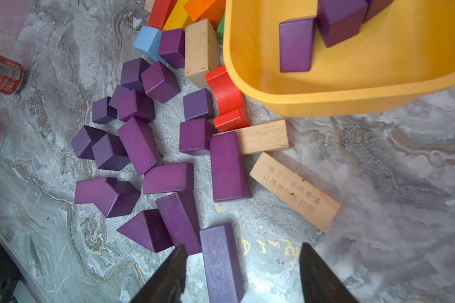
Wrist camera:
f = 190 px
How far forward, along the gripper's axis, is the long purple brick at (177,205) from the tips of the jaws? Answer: approx. 8.0 cm
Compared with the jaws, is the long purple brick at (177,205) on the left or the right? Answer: left
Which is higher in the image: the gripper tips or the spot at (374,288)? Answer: the gripper tips
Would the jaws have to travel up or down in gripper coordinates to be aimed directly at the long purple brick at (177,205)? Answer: down
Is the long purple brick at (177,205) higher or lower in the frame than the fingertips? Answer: higher
